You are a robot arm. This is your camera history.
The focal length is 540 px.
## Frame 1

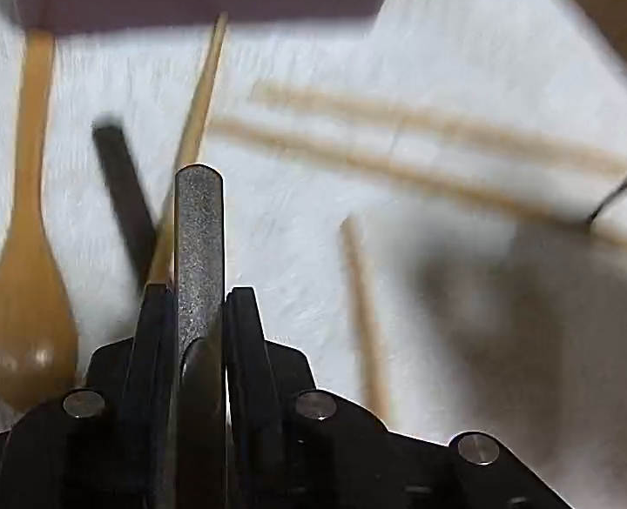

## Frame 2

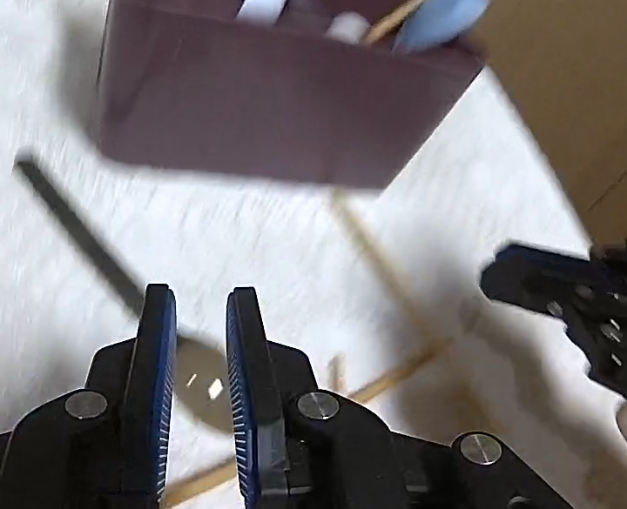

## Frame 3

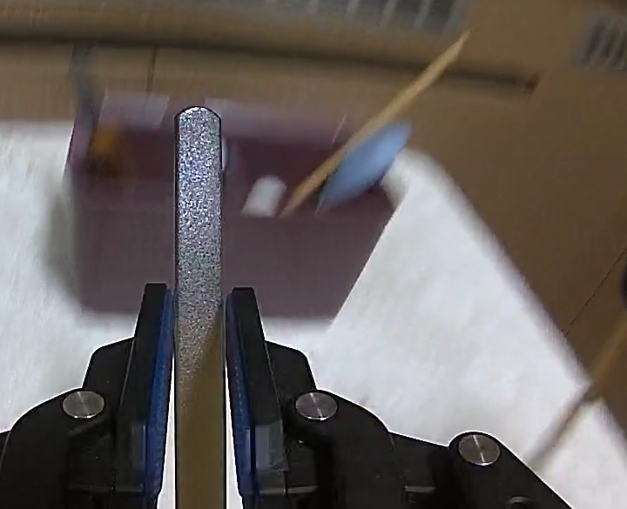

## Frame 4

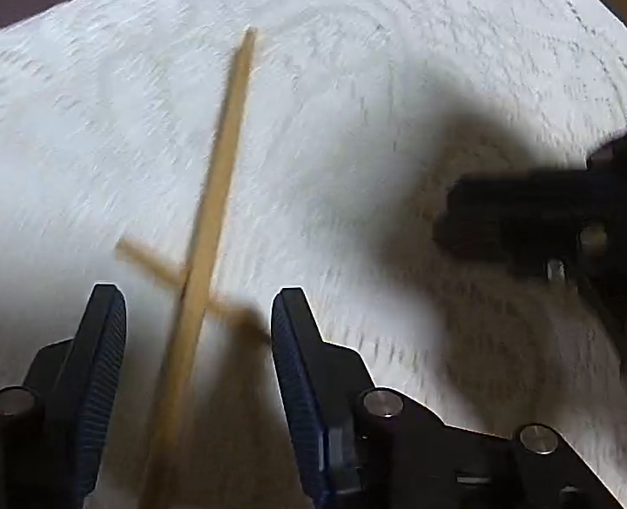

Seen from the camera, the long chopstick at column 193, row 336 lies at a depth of 0.142 meters.
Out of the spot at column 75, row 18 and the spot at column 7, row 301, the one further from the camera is the spot at column 75, row 18.
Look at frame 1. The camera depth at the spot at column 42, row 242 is 0.156 meters.
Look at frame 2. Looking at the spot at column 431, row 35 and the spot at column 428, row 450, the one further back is the spot at column 431, row 35.
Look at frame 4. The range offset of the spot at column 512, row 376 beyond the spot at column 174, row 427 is 0.030 meters.
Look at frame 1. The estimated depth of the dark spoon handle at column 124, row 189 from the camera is 0.176 meters.
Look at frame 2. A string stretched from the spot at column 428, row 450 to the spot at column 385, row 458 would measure 0.012 meters.
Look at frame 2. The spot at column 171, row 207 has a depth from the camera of 0.254 meters.
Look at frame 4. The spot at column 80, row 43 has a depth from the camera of 0.159 meters.
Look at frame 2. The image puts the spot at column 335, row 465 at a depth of 0.076 meters.
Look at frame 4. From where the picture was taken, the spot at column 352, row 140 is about 0.175 meters away.
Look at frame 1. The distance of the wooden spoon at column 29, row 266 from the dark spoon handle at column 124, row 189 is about 0.044 meters.
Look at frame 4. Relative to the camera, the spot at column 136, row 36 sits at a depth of 0.166 meters.
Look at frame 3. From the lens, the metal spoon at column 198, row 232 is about 0.125 meters away.
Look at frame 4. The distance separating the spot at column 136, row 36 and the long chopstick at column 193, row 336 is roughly 0.104 meters.
